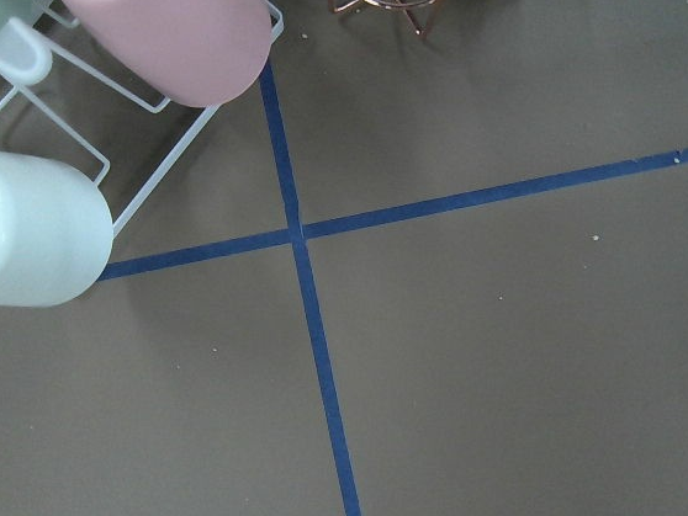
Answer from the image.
Can you tell how far pixel <683, 512> is from the camera, in millimeters? Digits only. 378
If you stretched a string from pixel <467, 472> straight to pixel <51, 346>, how long would it be, in millimeters? Digits only. 281
Is it more than 190 millimeters from the camera to pixel <51, 346>? Yes
the depth at pixel <467, 472>, in millimeters? Digits only. 374
distance camera pixel <638, 310>
Answer in millimeters. Digits only. 381
Measure the straight-line distance from pixel <638, 310> to pixel <578, 53>. Answer in millimeters. Digits only. 177
Range to pixel <491, 349>, in millimeters? Digits only. 377
